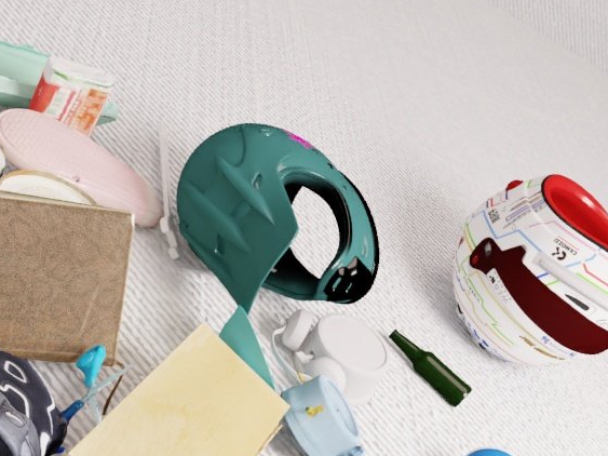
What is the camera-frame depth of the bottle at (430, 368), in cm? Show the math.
Edge pixels: (390, 333), (463, 399)
True span parallel to the image plane ≈ 12.4 cm
Apparent span = sqrt((463 - 390)^2 + (399 - 333)^2) = 98 px
Focal length ≈ 990 px
Distance from the camera = focal length * true span / apparent span = 990 * 12.4 / 98 = 125.3 cm
